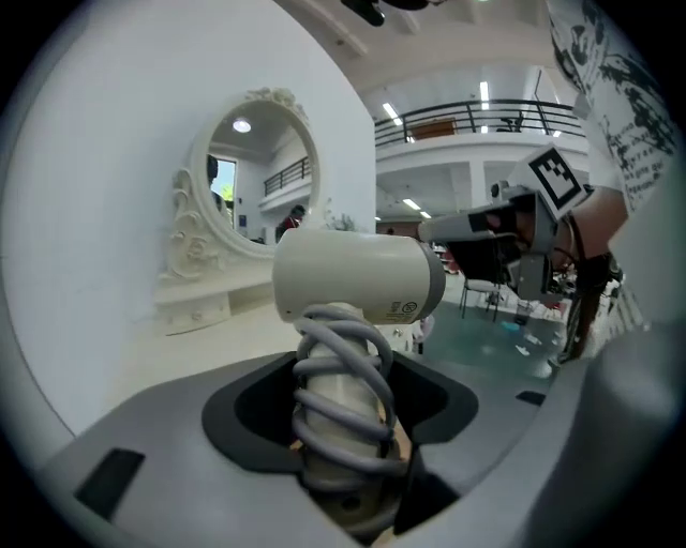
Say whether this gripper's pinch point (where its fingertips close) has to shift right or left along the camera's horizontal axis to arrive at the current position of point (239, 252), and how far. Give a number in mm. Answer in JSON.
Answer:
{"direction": "left", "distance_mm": 315}

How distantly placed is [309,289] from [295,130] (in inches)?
29.89

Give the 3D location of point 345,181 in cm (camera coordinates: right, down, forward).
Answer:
(1.9, -51.3, 81.2)

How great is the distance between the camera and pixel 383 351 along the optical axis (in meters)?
0.08

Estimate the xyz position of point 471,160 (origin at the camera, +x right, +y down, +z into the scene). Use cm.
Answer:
(187.8, -168.1, 168.6)

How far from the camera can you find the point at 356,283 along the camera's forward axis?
9.7cm

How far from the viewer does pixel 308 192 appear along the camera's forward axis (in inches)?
25.11

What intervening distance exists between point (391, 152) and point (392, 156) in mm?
76

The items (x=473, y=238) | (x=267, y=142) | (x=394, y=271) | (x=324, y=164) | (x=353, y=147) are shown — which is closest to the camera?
(x=394, y=271)

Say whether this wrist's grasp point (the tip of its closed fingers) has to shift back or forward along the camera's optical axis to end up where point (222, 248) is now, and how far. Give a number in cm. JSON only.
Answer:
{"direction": "forward", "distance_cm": 28.5}

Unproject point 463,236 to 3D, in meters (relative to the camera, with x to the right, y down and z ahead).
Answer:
(0.129, -0.042, 0.146)

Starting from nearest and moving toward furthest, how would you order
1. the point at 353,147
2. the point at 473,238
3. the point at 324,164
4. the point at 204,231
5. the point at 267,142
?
the point at 473,238 → the point at 204,231 → the point at 267,142 → the point at 324,164 → the point at 353,147

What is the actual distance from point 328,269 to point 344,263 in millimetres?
10

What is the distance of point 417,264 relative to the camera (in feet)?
0.33

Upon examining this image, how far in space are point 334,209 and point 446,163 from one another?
243.4 centimetres

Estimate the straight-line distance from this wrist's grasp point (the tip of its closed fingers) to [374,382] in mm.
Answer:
45

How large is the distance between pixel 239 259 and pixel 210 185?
23.1cm

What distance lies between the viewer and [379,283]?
0.323ft

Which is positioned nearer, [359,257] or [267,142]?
[359,257]

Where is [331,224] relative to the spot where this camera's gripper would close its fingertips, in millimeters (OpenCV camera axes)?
(-57, -291, 626)

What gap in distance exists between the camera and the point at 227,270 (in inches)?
16.25

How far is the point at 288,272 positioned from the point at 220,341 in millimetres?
302

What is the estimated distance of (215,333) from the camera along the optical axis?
11.19 inches

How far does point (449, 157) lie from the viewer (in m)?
1.86

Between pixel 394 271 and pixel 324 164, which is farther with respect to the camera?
pixel 324 164

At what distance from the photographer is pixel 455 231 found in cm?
15.1

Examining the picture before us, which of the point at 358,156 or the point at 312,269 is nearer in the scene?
the point at 312,269
